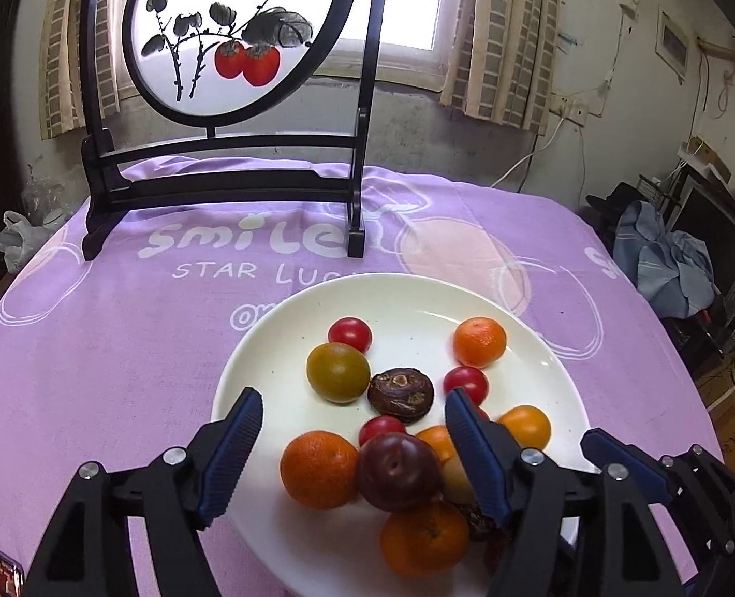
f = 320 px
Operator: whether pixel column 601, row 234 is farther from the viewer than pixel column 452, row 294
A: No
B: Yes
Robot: B
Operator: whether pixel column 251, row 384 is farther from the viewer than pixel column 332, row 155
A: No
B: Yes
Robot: A
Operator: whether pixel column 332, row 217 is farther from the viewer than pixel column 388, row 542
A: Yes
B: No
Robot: A
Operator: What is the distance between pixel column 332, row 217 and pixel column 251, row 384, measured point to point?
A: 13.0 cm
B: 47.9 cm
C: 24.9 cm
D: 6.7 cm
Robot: C
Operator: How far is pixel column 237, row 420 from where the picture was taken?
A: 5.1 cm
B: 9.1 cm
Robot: B
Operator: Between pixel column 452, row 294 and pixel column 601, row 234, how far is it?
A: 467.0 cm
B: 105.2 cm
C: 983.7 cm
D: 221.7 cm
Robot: B
